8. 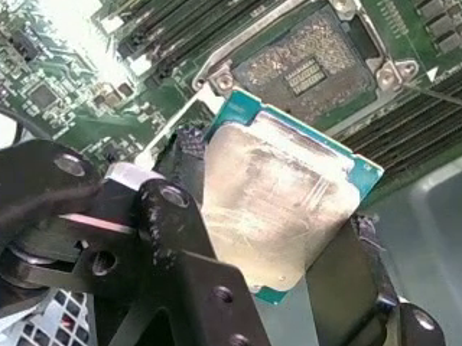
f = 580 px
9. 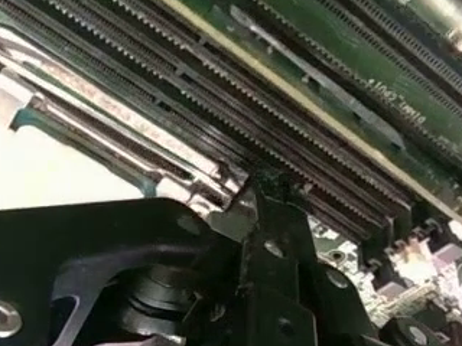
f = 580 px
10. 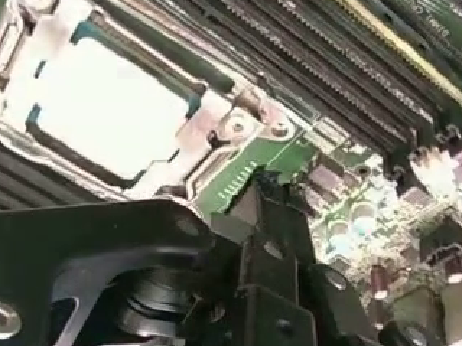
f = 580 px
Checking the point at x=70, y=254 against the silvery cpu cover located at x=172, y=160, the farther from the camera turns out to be the silvery cpu cover located at x=172, y=160.
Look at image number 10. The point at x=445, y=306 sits 21.7 cm from the camera.
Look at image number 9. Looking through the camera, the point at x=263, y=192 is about 14.5 cm away.
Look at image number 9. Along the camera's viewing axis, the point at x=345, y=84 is 14.1 cm out.
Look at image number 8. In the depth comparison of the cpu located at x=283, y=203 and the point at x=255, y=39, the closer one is the cpu located at x=283, y=203.
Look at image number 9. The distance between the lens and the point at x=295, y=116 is 14.4 cm.
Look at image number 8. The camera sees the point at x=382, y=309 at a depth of 12.2 cm.
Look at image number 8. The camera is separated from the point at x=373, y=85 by 30.7 cm.
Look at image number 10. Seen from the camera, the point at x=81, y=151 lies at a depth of 20.0 cm.
